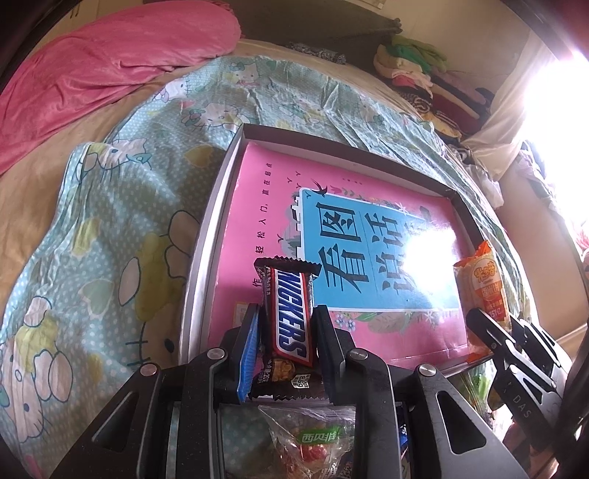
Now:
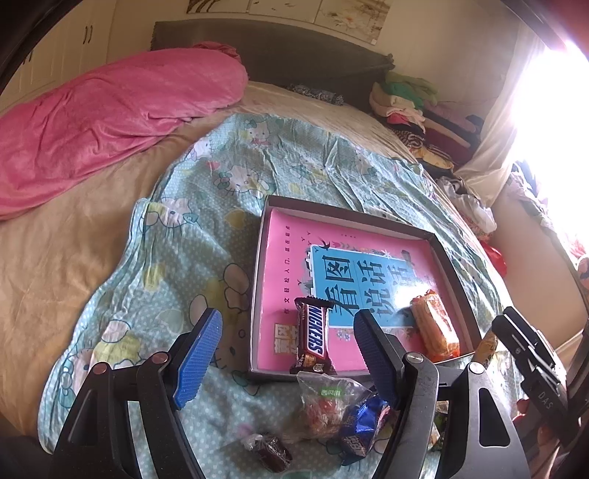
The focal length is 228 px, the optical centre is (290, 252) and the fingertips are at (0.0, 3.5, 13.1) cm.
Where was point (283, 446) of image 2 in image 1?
out of view
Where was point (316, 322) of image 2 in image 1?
[291, 299]
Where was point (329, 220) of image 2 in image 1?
[326, 160]
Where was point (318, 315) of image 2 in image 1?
[296, 287]
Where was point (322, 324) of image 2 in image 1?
[302, 302]
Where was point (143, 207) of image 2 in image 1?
[83, 150]
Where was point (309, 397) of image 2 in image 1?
[283, 438]
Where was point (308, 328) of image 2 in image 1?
[278, 310]
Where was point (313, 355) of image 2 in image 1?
[288, 359]
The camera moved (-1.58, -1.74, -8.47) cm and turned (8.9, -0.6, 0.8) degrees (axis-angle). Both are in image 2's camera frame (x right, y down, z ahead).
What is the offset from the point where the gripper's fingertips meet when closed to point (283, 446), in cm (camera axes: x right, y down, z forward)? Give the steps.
Match in image 1: out of view, so can't triangulate
Depth by eye ≈ 12.7 cm
Right of the camera ≈ -0.5 cm
Down from the camera ≈ 14.8 cm
From the fingertips = (right, down, depth) - fingertips = (-0.5, 14.8, 12.7) - (0.0, 3.5, 13.1) = (-0.5, 11.3, -0.4) cm
Between the fingers? no
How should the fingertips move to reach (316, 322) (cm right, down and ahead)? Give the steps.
Match in image 1: (291, 299)
Lens distortion: too large to triangulate
Depth by eye ≈ 20.3 cm
Right of the camera ≈ 2.4 cm
Down from the camera ≈ 6.5 cm
From the fingertips = (right, down, depth) - fingertips = (2.4, 6.5, 20.3) - (0.0, 3.5, 13.1) = (2.4, 3.0, 7.2) cm
Between the fingers? no
